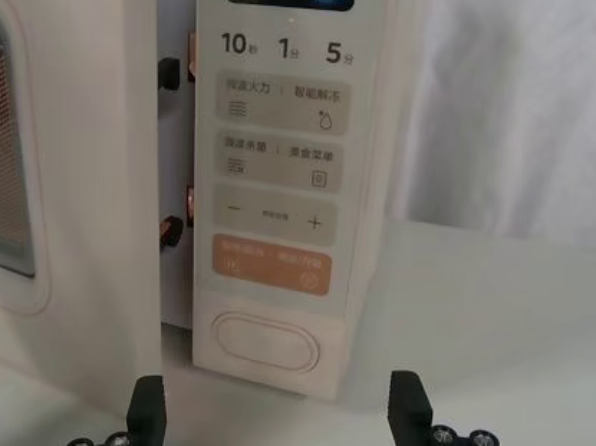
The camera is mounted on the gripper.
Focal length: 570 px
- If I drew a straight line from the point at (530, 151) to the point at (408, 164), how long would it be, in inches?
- It's about 4.6 in.
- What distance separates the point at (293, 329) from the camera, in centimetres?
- That's 28.5 cm.
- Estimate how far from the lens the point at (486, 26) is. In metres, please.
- Around 0.538 m.
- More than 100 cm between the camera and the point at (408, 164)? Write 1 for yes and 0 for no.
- 0
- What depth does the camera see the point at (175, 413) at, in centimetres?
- The depth is 29.7 cm.
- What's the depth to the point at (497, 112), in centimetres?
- About 56.8 cm.
